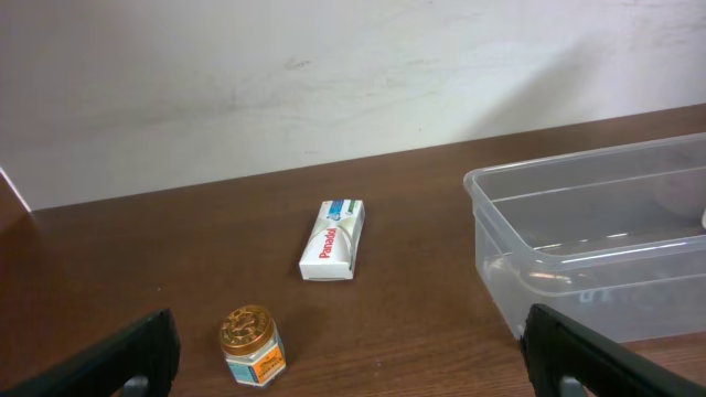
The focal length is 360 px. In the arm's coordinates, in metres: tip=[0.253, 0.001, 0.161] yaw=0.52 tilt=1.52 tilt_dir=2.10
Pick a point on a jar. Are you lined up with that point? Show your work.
Jar: at (250, 342)
Spot straight below the gripper: below the picture
Error right in the picture ≈ -0.087 m
Error up in the picture ≈ 0.101 m
Picture right, in the arm's axes = (cos(yaw), sin(yaw)) = (cos(0.52), sin(0.52)) = (0.868, 0.497)
Picture up, in the arm's axes = (-sin(yaw), cos(yaw)) = (-0.497, 0.868)
Move = error right * picture right + error up * picture up = -0.087 * (0.868, 0.497) + 0.101 * (-0.497, 0.868) = (-0.126, 0.044) m
New position = tip + move = (0.253, 0.001) + (-0.126, 0.044) = (0.127, 0.045) m
Distance to move = sqrt((-0.126)^2 + 0.044^2) = 0.133 m
Lined up (within 0.02 m)? 0.133 >= 0.02, so no
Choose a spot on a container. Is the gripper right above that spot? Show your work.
Container: at (591, 233)
Spot straight below the gripper: below the picture
Error right in the picture ≈ 0.215 m
Error up in the picture ≈ 0.222 m
Picture right, in the arm's axes = (cos(yaw), sin(yaw)) = (cos(0.52), sin(0.52)) = (0.868, 0.497)
Picture up, in the arm's axes = (-sin(yaw), cos(yaw)) = (-0.497, 0.868)
Move = error right * picture right + error up * picture up = 0.215 * (0.868, 0.497) + 0.222 * (-0.497, 0.868) = (0.076, 0.300) m
New position = tip + move = (0.253, 0.001) + (0.076, 0.300) = (0.329, 0.301) m
Distance to move = sqrt(0.076^2 + 0.300^2) = 0.309 m
Lined up (within 0.02 m)? 0.309 >= 0.02, so no
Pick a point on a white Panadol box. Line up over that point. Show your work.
White Panadol box: at (327, 264)
Spot straight below the gripper: below the picture
Error right in the picture ≈ -0.046 m
Error up in the picture ≈ 0.208 m
Picture right, in the arm's axes = (cos(yaw), sin(yaw)) = (cos(0.52), sin(0.52)) = (0.868, 0.497)
Picture up, in the arm's axes = (-sin(yaw), cos(yaw)) = (-0.497, 0.868)
Move = error right * picture right + error up * picture up = -0.046 * (0.868, 0.497) + 0.208 * (-0.497, 0.868) = (-0.143, 0.158) m
New position = tip + move = (0.253, 0.001) + (-0.143, 0.158) = (0.110, 0.159) m
Distance to move = sqrt((-0.143)^2 + 0.158^2) = 0.213 m
Lined up before moving (within 0.02 m)? 0.213 >= 0.02, so no
